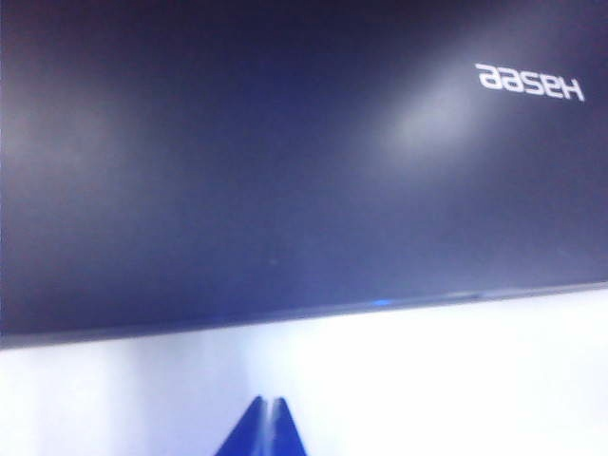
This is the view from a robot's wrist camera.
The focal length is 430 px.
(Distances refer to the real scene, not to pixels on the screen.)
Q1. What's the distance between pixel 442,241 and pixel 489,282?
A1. Approx. 0.018 meters

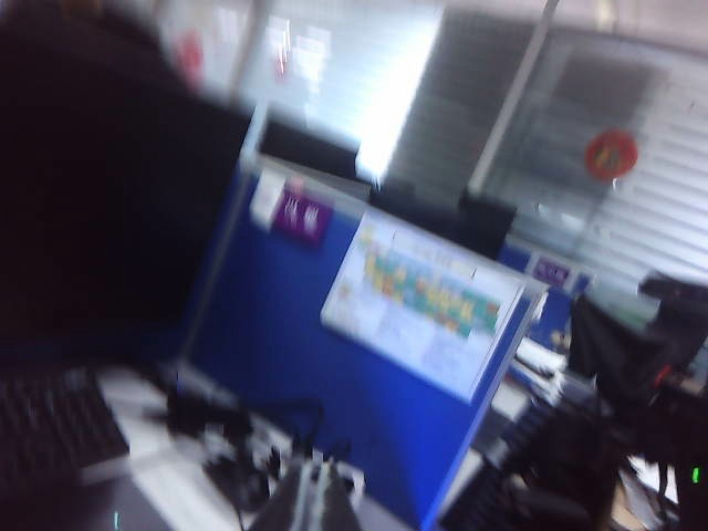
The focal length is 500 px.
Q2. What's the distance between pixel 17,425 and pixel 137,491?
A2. Approx. 0.159 meters

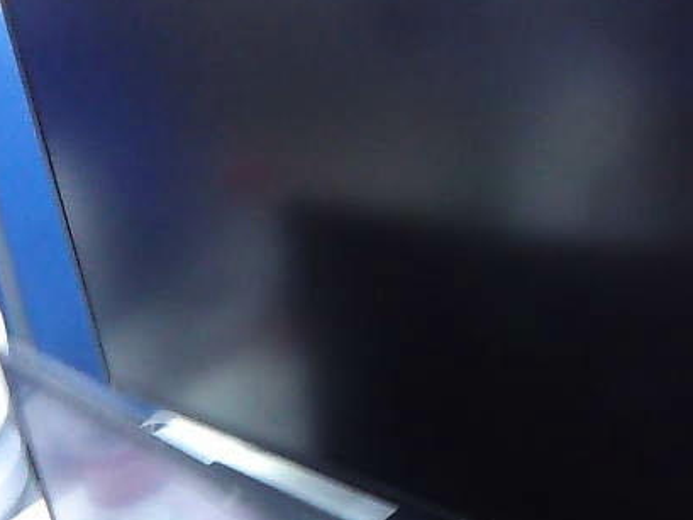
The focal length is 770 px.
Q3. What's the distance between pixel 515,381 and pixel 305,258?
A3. Approx. 0.124 meters

